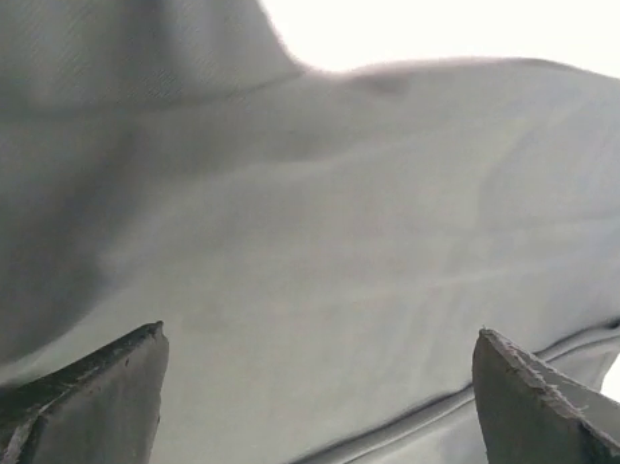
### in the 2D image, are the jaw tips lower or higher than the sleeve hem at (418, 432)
higher

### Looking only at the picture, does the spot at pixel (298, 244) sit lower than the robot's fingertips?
no

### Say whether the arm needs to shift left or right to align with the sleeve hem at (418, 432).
right

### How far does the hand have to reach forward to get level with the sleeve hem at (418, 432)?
51 mm

